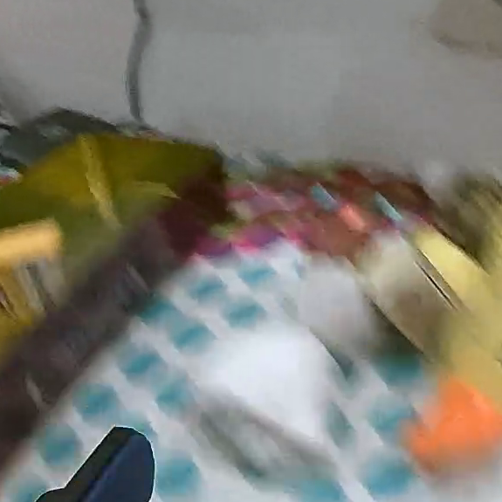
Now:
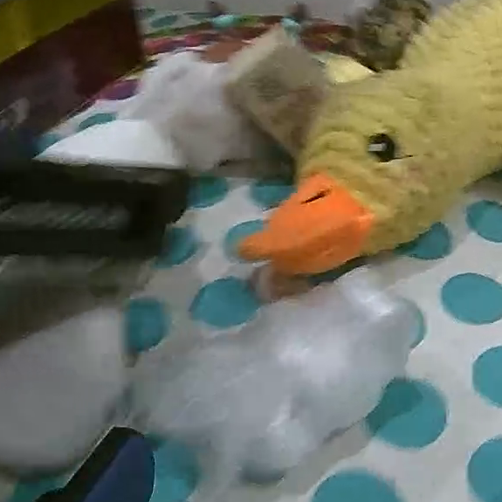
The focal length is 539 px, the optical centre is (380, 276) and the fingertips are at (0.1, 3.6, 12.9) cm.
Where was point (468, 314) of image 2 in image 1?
out of view
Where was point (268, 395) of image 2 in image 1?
out of view
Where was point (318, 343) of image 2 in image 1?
out of view
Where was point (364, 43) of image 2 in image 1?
[446, 217]
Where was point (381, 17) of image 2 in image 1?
[462, 196]
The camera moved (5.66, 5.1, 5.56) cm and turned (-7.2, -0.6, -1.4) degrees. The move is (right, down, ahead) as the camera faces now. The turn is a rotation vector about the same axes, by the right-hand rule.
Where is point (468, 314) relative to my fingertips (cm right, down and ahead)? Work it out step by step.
In image 1: out of view, so can't triangulate
Depth by eye ≈ 18.3 cm
Right of the camera = (x − centre x) × depth / focal length = (468 − 380) × 18.3 / 539 = 3.0 cm
Down from the camera = (y − centre y) × depth / focal length = (314 − 276) × 18.3 / 539 = 1.3 cm
Offset = (right, down, depth) − fingertips = (3.0, 1.3, 18.3) − (0.1, 3.6, 12.9) = (2.9, -2.3, 5.4) cm
Would the fingertips close on that exact spot? no
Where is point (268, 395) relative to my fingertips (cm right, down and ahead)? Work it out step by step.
In image 1: out of view, so can't triangulate
Depth by eye ≈ 12.2 cm
Right of the camera = (x − centre x) × depth / focal length = (268 − 380) × 12.2 / 539 = -2.5 cm
Down from the camera = (y − centre y) × depth / focal length = (395 − 276) × 12.2 / 539 = 2.7 cm
Offset = (right, down, depth) − fingertips = (-2.5, 2.7, 12.2) − (0.1, 3.6, 12.9) = (-2.6, -0.9, -0.7) cm
Would the fingertips close on that exact spot? maybe
